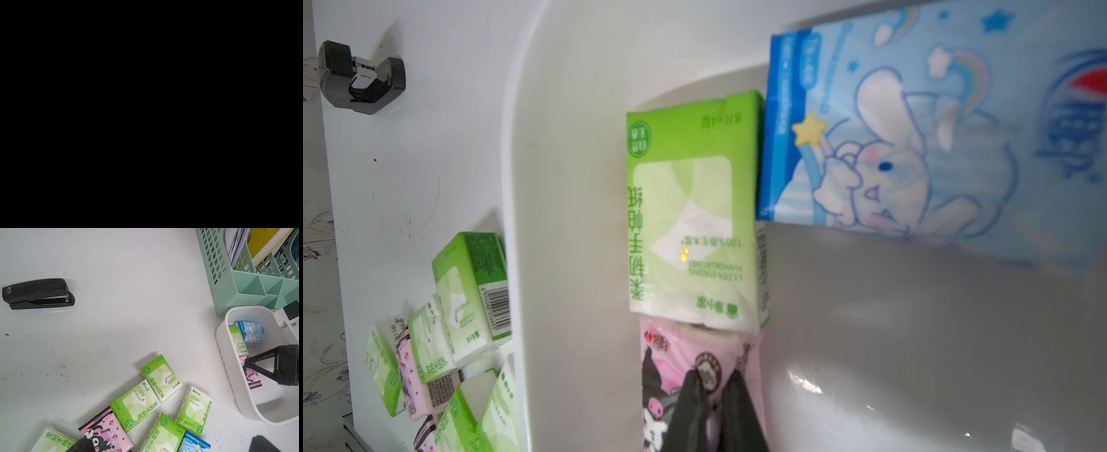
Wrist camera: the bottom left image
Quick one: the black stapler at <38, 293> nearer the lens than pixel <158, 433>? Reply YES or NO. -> NO
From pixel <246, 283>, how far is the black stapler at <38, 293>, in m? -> 0.454 meters
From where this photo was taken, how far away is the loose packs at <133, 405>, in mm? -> 286 millimeters
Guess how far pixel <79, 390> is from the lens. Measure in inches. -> 12.3 inches
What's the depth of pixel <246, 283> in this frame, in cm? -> 40.1 centimeters
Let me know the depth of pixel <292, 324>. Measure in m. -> 0.282 meters
